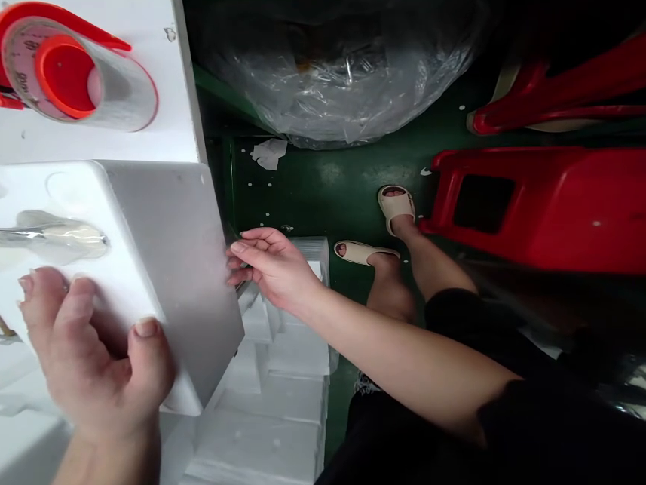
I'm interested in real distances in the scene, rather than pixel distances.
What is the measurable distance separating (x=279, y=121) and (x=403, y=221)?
1.998 ft

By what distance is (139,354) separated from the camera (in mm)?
158

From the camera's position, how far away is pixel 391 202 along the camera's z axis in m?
0.909

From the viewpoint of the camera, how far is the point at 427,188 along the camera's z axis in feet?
3.083

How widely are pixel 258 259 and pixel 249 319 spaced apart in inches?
27.34

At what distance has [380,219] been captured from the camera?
1013mm

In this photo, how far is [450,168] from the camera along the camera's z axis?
0.799 m

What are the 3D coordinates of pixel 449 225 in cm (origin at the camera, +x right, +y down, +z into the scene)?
(40.8, -7.9, 81.9)

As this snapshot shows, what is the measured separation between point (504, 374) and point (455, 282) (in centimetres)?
44.5

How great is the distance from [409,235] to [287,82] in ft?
2.242

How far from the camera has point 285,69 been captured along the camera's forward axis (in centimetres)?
37.0

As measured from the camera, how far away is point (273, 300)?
287 mm

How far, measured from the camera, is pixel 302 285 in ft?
0.857

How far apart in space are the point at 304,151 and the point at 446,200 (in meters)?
0.566

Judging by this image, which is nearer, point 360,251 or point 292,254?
point 292,254

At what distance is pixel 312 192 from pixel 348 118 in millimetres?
465

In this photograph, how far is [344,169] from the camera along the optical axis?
36.49 inches

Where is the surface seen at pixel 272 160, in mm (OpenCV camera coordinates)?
(-208, -443, 904)

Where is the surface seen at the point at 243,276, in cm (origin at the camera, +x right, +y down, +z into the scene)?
(-10.4, 5.8, 29.6)
